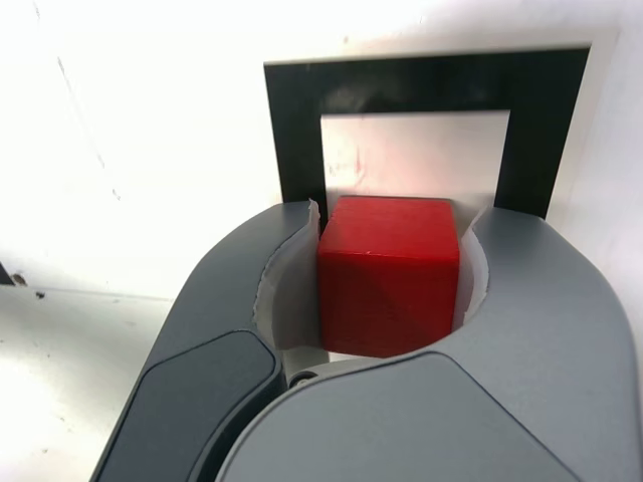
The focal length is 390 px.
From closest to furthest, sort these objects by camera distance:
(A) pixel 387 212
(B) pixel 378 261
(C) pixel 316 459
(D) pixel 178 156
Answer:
1. (C) pixel 316 459
2. (B) pixel 378 261
3. (A) pixel 387 212
4. (D) pixel 178 156

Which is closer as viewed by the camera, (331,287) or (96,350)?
(331,287)

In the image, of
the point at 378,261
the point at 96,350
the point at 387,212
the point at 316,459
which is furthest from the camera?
the point at 96,350

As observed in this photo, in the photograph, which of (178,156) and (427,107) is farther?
(178,156)

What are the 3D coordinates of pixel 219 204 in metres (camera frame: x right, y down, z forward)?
(-0.042, -0.016, 0.165)

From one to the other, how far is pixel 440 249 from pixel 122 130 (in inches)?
5.10

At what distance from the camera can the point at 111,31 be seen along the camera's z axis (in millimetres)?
135

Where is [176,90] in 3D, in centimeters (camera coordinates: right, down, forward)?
(-5.2, -5.5, 14.2)

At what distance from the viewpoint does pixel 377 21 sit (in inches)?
4.62

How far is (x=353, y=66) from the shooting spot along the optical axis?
0.126 meters

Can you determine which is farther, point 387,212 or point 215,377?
point 387,212

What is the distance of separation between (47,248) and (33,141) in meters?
0.061

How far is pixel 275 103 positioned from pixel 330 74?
0.022 metres

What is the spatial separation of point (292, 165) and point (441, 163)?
54mm

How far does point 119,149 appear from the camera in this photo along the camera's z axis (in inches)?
6.30

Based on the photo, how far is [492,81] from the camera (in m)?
0.120

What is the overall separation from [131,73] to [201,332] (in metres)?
0.112

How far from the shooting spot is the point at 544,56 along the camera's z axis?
0.114m

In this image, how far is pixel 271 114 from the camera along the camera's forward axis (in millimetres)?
140

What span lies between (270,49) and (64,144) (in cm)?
10.1

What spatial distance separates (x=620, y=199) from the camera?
13.1 centimetres

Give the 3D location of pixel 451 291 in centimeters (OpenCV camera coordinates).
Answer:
(3.7, 1.4, 10.9)

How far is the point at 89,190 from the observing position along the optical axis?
0.573ft
